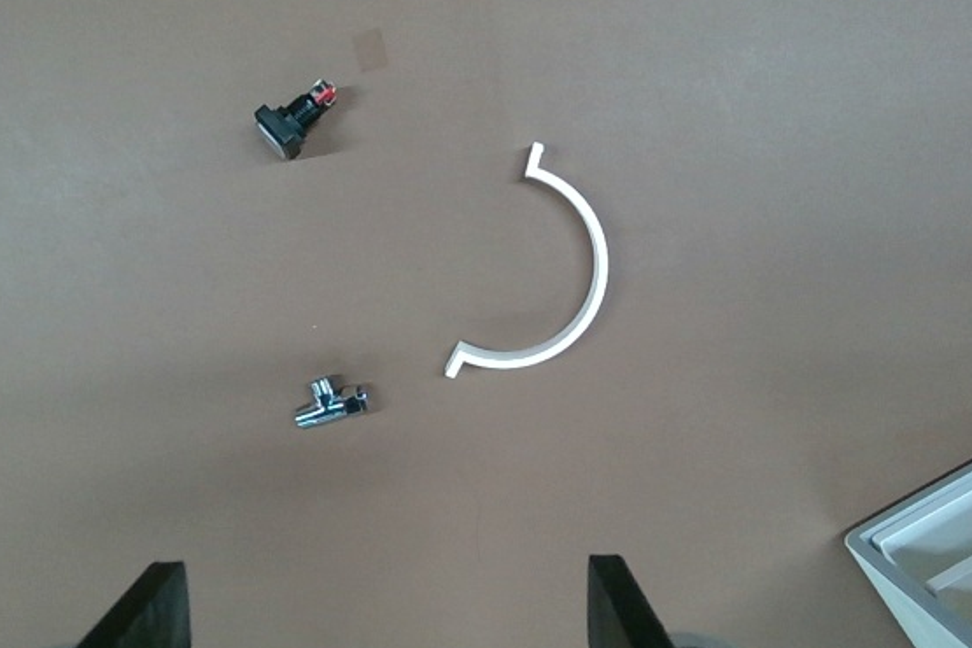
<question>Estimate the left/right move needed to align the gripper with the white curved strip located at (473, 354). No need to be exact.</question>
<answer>4 centimetres to the right</answer>
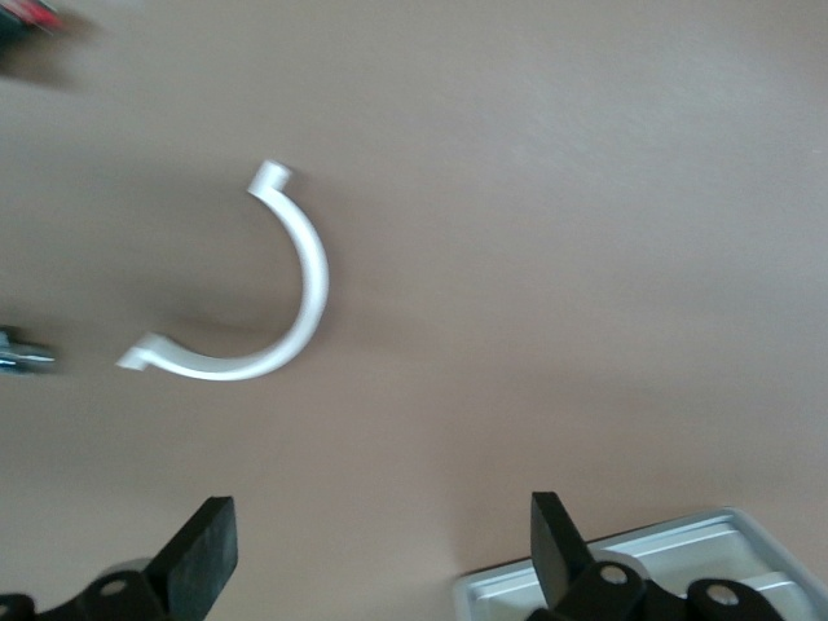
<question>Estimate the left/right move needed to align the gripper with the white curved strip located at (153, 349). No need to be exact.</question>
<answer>19 centimetres to the left</answer>
